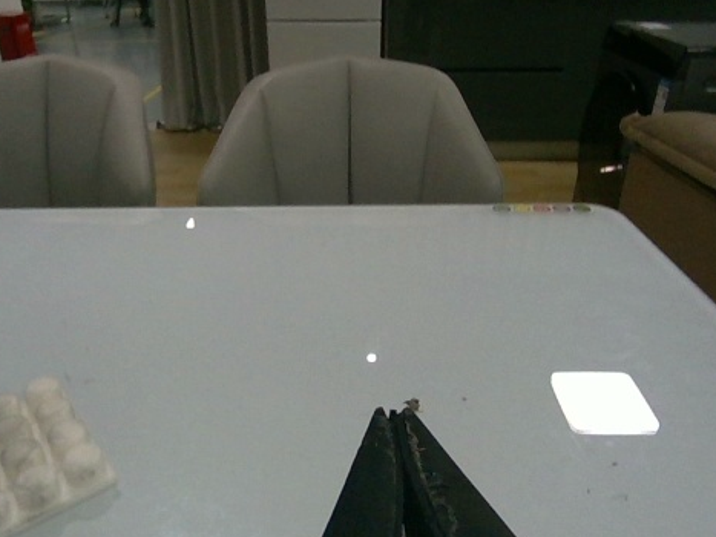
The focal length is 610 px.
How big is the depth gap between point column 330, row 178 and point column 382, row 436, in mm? approx. 915 mm
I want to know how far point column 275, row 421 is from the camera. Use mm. approx. 493 mm
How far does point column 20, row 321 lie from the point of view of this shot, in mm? approx. 616 mm
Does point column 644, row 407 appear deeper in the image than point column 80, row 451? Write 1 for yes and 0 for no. 1
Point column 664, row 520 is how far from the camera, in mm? approx. 418 mm
